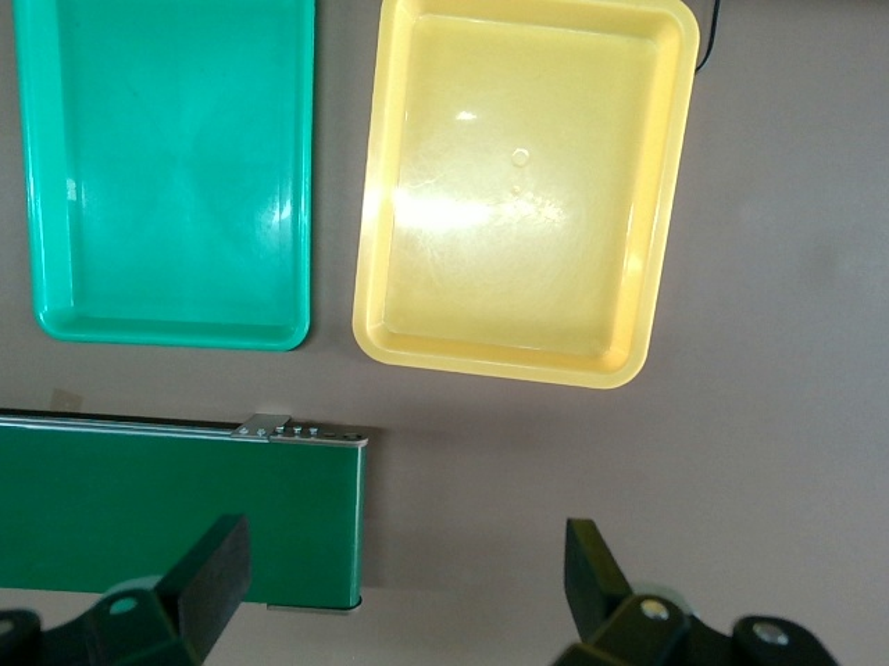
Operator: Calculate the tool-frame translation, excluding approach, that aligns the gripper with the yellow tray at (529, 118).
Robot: 87 millimeters right, 215 millimeters up
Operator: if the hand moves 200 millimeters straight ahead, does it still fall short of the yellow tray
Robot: yes
